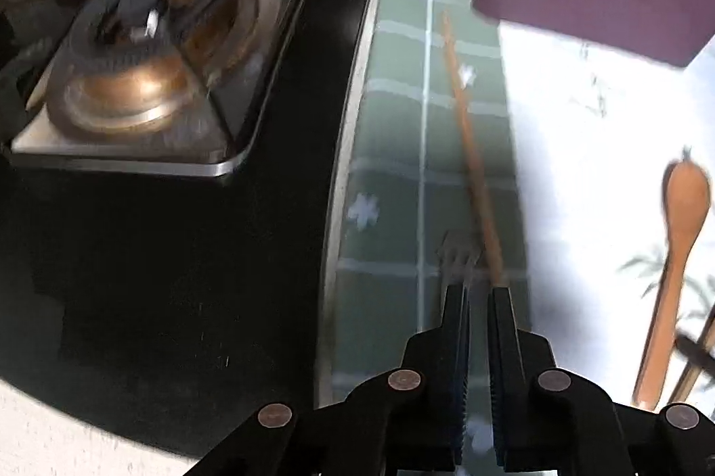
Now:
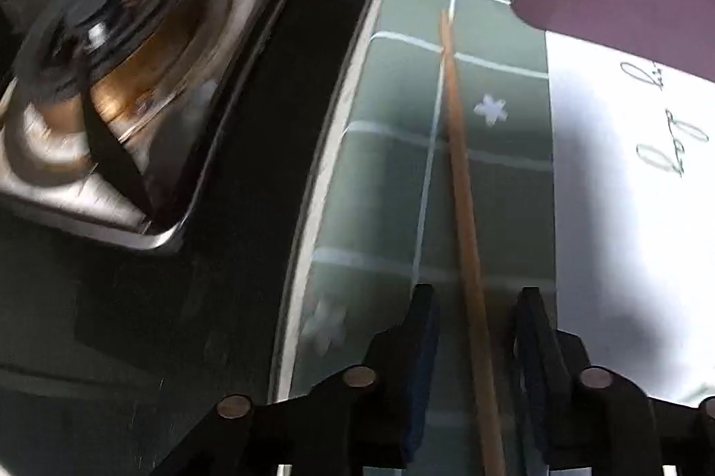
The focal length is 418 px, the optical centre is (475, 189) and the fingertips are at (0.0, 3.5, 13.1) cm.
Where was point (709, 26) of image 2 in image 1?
[622, 12]
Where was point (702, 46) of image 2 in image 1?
[621, 29]
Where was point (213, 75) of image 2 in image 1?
[256, 55]
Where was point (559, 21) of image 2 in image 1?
[510, 14]
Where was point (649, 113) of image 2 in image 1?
[580, 78]
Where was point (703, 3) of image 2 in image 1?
out of view
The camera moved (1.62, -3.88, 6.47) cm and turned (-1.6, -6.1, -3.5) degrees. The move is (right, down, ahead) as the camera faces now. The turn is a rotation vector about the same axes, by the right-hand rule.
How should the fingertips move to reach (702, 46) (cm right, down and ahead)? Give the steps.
Match in image 1: (621, 29)
Lens distortion: noticeable, but triangulation still works here
With the camera's turn undone = (621, 29) rotated by (1.6, 6.1, 3.5) degrees = (686, 19)
Disparity in y = 19 - 46 = -27 px
Pixels from centre = 19 - 189 = -170 px
Depth = (focal length * move down - pixels from centre * move ahead) / disparity = (418 * (-3.88) - (-170) * 6.47) / (-27) = (-1621.84 - (-1099.9)) / (-27) = -521.94 / (-27) = 19.3 cm
Right of the camera ~ 12.3 cm
Down from the camera ~ -7.7 cm
Offset = (right, down, depth) - fingertips = (12.3, -7.7, 19.3) - (0.0, 3.5, 13.1) = (12.3, -11.2, 6.2) cm
Between the fingers? no
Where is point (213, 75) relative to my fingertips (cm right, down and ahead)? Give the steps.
Match in image 1: (256, 55)
Lens distortion: too large to triangulate
Depth by eye ~ 14.7 cm
Right of the camera ~ -11.1 cm
Down from the camera ~ -4.8 cm
Offset = (right, down, depth) - fingertips = (-11.1, -4.8, 14.7) - (0.0, 3.5, 13.1) = (-11.1, -8.3, 1.6) cm
Between the fingers? no
